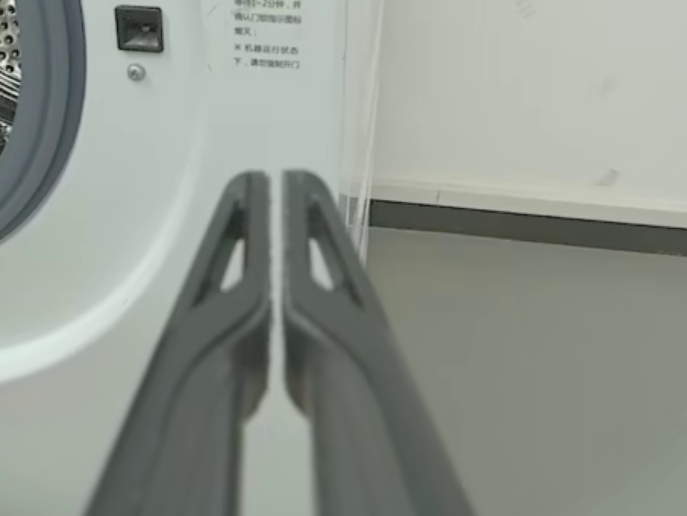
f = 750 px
how far away is the spot at column 545, row 8 from the camera in this shot
35.1 inches.

Is the spot at column 3, row 378 located more distant from the camera compared to the spot at column 530, row 368? Return a boolean.
False

Work out how far the spot at column 572, row 404 is from the camera's viewpoint.
32.7 inches.

Work out how far the spot at column 514, row 196 is from the camera's viewpoint.
40.4 inches.

Which has the larger depth value, the spot at column 652, row 334 or the spot at column 3, row 275?
The spot at column 652, row 334.

